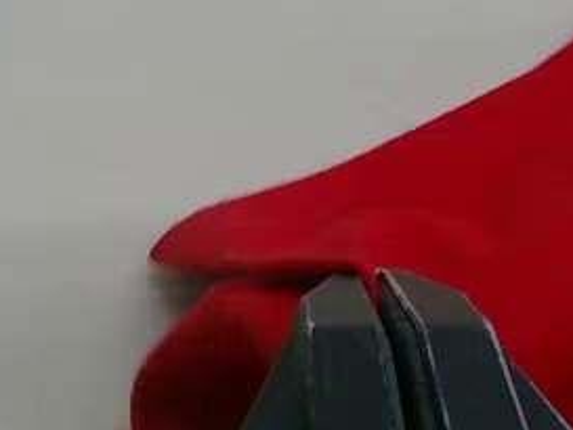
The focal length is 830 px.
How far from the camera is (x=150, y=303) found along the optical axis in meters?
0.142

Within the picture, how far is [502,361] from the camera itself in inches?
2.75

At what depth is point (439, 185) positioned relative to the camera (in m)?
0.145

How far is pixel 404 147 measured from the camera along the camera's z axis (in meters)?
0.154

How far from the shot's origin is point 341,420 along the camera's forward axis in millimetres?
62

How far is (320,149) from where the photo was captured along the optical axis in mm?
168

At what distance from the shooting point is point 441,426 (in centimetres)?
6.4

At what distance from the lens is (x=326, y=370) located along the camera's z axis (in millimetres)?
66

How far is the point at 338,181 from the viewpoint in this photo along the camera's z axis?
14.7 centimetres
